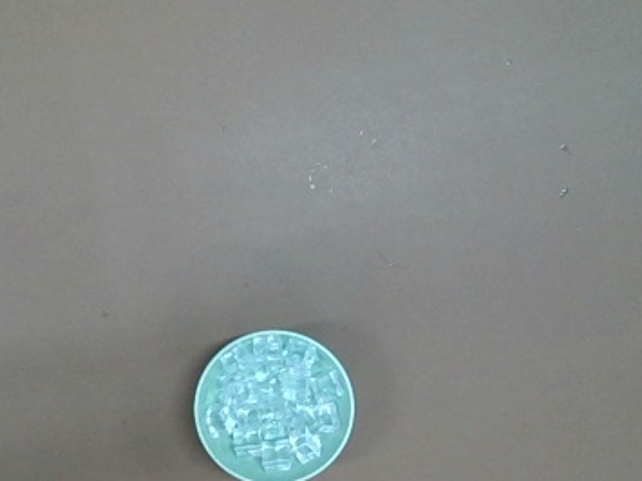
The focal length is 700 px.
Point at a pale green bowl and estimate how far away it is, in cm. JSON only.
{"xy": [273, 405], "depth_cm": 60.5}
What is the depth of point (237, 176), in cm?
61.4
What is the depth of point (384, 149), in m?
0.611
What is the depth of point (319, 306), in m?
0.628
